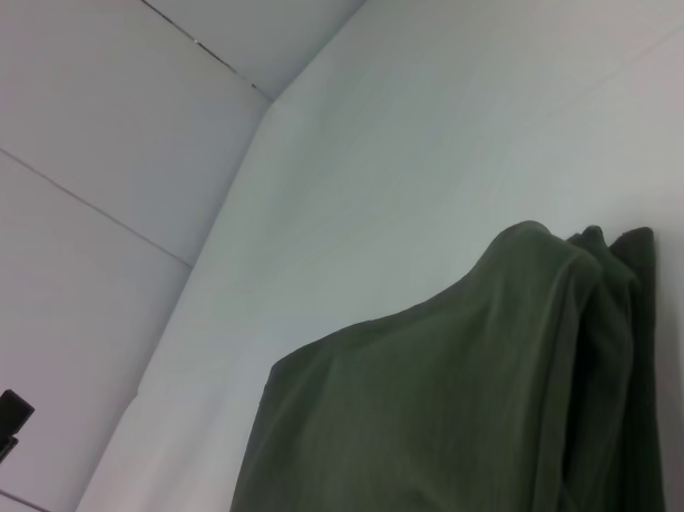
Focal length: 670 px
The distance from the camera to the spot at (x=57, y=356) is 85.6 centimeters.
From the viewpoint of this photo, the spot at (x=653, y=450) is 21.8 centimeters away.
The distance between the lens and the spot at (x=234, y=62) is 118.8 centimeters.
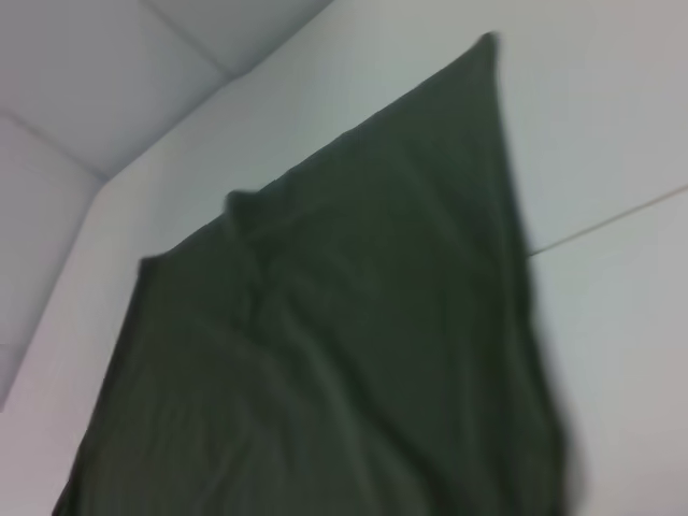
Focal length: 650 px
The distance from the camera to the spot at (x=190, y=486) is 51.6 centimeters.
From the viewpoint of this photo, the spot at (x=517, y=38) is 54.3 centimeters away.
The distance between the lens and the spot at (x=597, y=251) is 37.0 centimeters.
